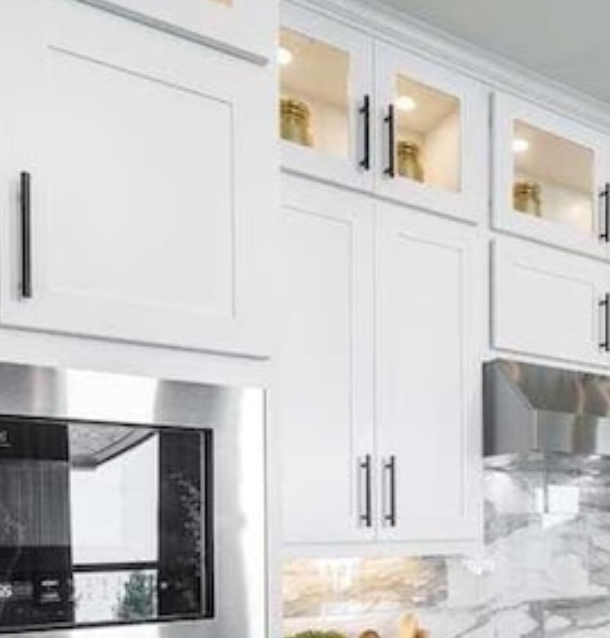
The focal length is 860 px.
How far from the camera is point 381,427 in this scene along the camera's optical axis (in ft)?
7.00

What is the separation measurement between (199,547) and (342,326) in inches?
31.8

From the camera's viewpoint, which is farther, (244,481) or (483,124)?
(483,124)

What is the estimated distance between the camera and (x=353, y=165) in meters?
2.20

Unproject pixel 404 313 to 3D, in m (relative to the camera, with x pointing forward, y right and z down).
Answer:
(2.22, 0.26, -0.01)

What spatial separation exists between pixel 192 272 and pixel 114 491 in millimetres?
382

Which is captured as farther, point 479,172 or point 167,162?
point 479,172

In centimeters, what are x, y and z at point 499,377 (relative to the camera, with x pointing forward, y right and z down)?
(227, 53, 16)

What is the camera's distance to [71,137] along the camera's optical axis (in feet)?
4.82

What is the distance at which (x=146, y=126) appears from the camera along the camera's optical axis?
1.53 metres

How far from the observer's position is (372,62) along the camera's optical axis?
90.1 inches

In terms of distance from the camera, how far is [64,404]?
140 centimetres

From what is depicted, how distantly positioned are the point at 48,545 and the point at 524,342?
145 cm

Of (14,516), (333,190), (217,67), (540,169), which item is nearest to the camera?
(14,516)

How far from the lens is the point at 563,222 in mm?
2538

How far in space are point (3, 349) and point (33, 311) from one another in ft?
0.23

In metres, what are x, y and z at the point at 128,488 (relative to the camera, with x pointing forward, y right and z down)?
(1.43, -0.27, 0.28)

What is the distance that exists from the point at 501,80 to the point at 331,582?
4.93 feet

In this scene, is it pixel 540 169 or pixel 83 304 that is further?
pixel 540 169

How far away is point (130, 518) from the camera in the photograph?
4.67 ft

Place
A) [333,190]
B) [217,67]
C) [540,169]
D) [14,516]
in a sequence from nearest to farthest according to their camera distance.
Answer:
1. [14,516]
2. [217,67]
3. [333,190]
4. [540,169]

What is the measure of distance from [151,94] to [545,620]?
2.08 metres

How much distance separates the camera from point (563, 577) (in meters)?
2.77
